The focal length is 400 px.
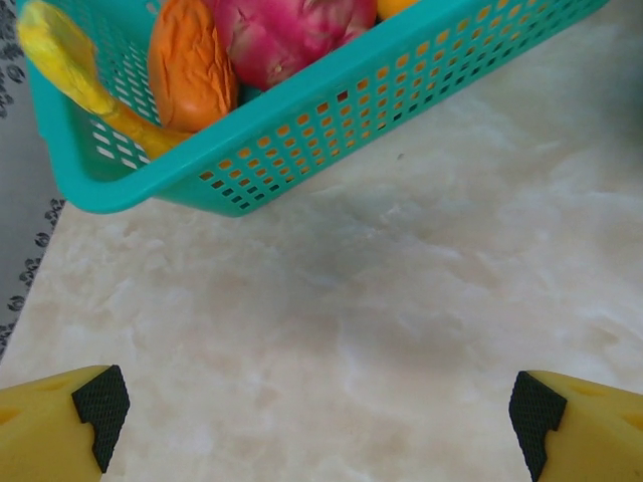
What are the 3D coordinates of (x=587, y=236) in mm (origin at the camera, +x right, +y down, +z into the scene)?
(141, -4, 203)

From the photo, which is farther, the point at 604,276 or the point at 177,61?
the point at 177,61

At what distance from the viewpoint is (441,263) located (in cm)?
21.8

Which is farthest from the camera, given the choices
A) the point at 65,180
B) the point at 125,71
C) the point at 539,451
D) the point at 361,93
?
the point at 125,71

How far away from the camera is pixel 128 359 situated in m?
0.25

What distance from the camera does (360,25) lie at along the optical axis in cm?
21.2

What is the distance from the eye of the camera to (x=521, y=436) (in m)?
0.09

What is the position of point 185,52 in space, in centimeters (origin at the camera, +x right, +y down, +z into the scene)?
(-8.0, -11.9, 24.4)

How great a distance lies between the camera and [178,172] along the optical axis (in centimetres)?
15.4

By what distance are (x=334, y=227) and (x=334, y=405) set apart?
0.334 ft

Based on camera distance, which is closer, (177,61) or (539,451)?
(539,451)

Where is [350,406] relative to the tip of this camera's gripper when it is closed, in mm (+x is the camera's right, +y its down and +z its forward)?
(17, 50, 111)

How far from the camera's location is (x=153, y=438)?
8.91 inches

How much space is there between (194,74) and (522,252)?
8.46 inches

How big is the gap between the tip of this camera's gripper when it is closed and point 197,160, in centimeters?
10.1

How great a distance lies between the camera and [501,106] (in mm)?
242

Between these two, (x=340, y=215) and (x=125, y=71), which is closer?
(x=340, y=215)

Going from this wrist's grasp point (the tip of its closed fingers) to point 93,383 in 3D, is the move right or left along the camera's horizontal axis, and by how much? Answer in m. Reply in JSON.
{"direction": "left", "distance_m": 0.047}

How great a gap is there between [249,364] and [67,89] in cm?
16.2

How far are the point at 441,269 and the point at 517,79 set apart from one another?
13.4 cm

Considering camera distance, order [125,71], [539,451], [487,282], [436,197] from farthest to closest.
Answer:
[125,71] → [436,197] → [487,282] → [539,451]

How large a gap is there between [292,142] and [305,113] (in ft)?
0.07

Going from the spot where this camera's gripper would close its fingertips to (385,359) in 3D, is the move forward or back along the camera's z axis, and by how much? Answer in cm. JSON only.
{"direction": "forward", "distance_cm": 11.5}

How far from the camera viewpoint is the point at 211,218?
0.889 ft

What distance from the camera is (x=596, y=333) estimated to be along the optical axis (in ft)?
0.61

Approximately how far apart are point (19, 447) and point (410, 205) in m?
0.21

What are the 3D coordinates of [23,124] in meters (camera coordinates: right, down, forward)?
(-0.248, -0.103, 0.333)
